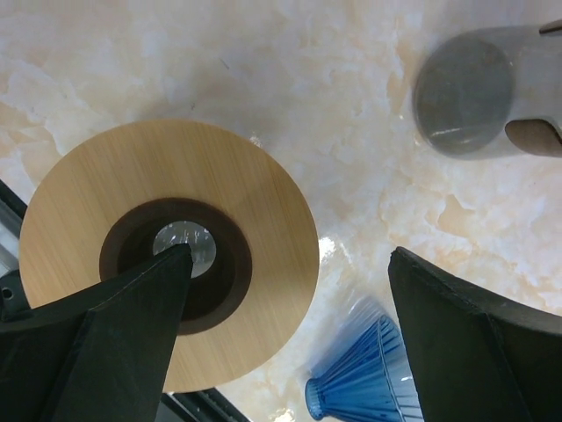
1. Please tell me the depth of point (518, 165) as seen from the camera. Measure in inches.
Around 10.9 inches.
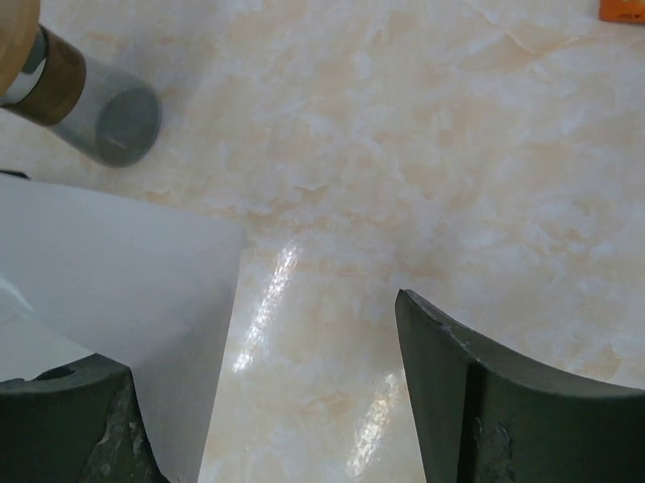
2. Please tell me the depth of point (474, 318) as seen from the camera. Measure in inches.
Around 9.8 inches.
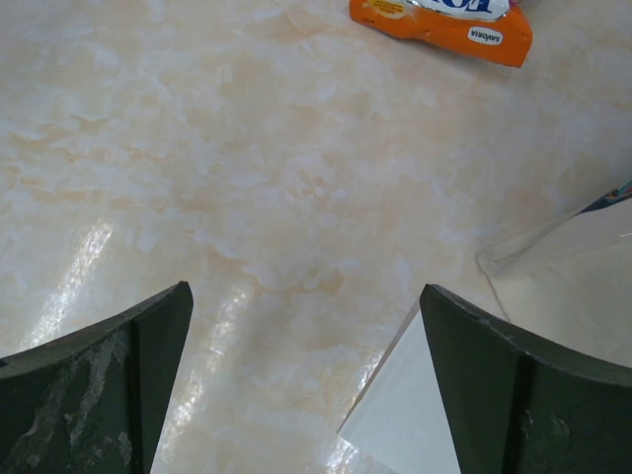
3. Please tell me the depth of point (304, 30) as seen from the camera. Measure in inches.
Around 12.2 inches.
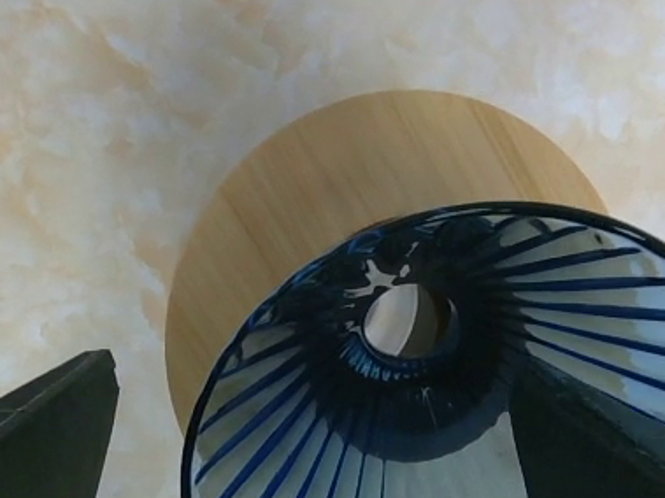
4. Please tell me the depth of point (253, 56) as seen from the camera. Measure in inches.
Around 11.6 inches.
